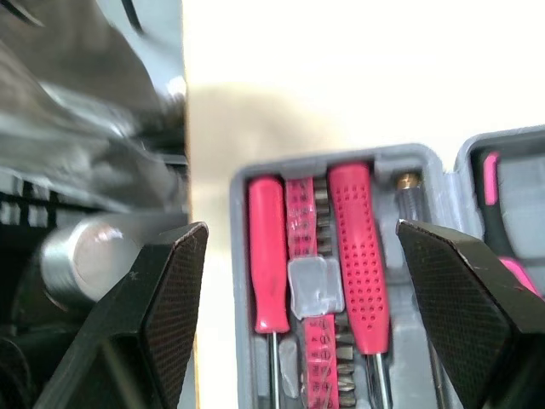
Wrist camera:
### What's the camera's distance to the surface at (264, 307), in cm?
About 18.3 cm.

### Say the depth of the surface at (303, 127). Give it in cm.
I'd say 21.6 cm.

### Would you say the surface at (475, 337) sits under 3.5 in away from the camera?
Yes

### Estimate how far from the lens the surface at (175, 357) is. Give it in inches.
The surface at (175, 357) sits about 2.7 in away.

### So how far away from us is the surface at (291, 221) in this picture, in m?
Somewhere near 0.193 m.

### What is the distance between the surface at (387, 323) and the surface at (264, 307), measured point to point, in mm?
That's roughly 65 mm.

